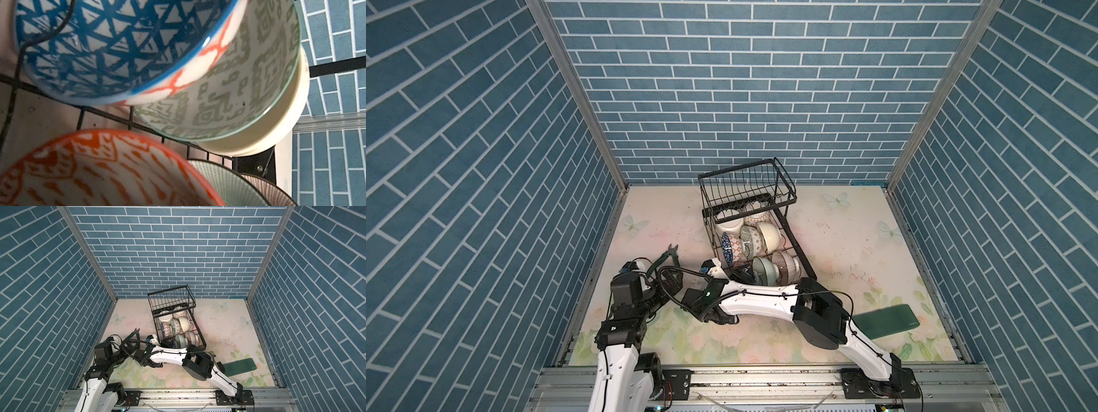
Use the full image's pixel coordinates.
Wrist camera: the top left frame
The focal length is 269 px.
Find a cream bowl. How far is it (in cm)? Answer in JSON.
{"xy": [283, 124], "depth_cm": 18.3}
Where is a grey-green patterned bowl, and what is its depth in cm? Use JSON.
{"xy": [253, 58], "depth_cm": 19.3}
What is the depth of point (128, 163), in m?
0.10
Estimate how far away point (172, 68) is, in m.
0.09
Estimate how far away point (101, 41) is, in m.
0.15
